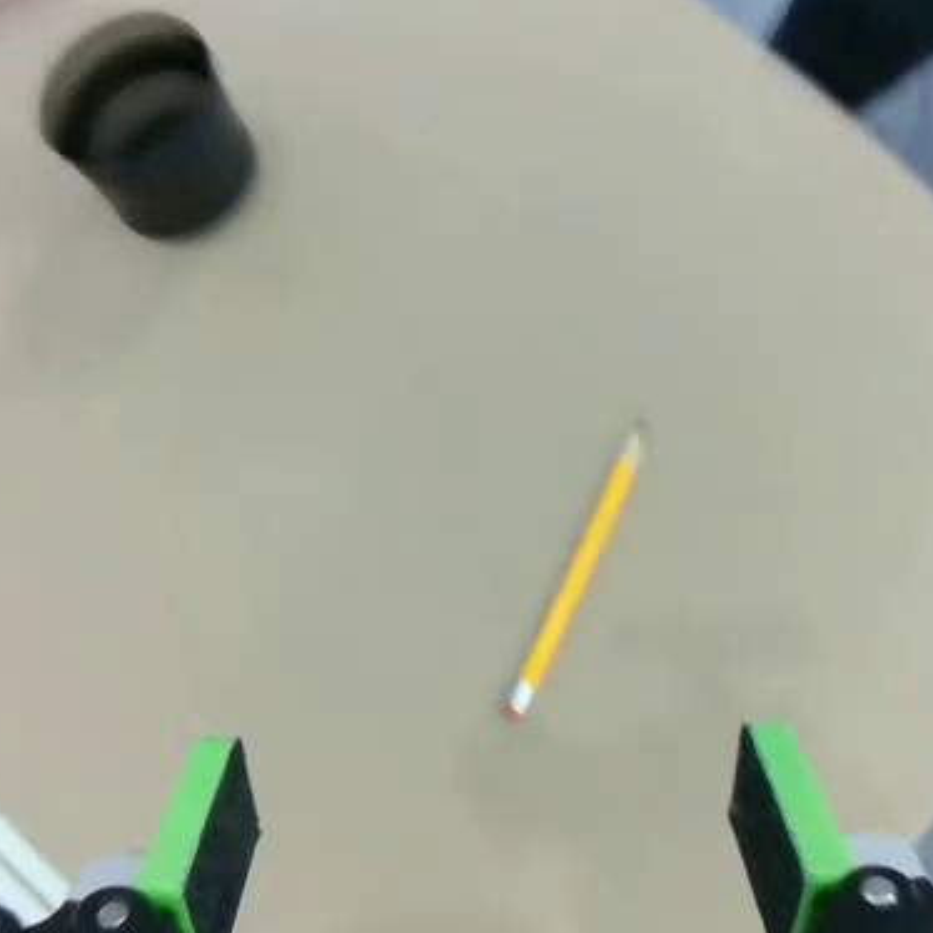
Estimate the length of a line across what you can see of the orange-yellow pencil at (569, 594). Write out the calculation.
Actual size ≈ 14.9 cm
Endpoints: (514, 718), (640, 438)
Size in the image = √((640 − 514)² + (718 − 438)²) = 307 px
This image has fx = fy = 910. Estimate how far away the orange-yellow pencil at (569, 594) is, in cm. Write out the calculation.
Depth = focal length × actual size / size in the image = 910 × 14.9 / 307 = 44.2 cm
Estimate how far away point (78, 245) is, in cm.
44.5
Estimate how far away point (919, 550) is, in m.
0.439
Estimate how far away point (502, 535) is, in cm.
43.6
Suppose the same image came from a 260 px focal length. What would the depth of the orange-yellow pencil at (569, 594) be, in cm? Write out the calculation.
Depth = focal length × actual size / size in the image = 260 × 14.9 / 307 = 12.6 cm
